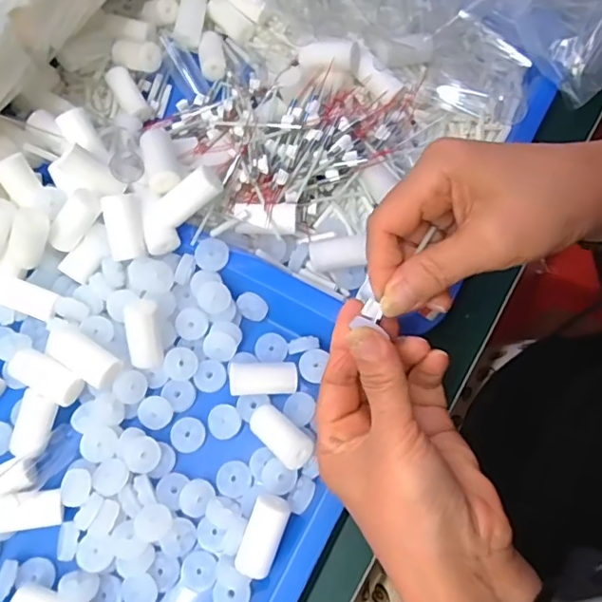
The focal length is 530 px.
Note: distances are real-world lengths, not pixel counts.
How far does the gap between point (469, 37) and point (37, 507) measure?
0.433 m

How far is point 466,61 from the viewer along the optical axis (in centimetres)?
40.7

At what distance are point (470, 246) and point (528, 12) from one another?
9.60 inches

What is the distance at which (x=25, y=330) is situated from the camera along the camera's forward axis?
1.161ft

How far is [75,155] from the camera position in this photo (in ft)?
1.075

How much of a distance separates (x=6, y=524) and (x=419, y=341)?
0.251 m

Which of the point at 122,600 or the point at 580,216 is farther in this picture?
the point at 122,600

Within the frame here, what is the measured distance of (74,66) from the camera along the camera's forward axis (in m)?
0.409

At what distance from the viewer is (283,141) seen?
36.1 centimetres

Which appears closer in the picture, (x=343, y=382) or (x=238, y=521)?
(x=343, y=382)

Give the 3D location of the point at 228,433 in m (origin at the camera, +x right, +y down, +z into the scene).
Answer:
(-0.045, 0.081, 0.325)

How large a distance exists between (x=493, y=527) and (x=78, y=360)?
240 millimetres

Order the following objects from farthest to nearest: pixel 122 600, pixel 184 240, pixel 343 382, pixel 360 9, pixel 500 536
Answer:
pixel 360 9 > pixel 184 240 > pixel 122 600 > pixel 343 382 > pixel 500 536

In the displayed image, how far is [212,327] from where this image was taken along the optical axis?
336mm

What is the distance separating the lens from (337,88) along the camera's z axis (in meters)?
0.391

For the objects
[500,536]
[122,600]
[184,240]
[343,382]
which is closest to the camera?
[500,536]

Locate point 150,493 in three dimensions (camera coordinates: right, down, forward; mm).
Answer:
(-87, 112, 307)

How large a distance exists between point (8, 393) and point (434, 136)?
34.9cm

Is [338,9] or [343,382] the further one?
[338,9]

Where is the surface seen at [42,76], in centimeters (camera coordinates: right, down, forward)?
(-19.2, -16.6, 39.2)

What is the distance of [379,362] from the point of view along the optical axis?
0.244 meters

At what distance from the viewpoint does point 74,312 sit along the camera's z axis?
1.115 ft

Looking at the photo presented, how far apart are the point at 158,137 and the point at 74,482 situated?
219mm
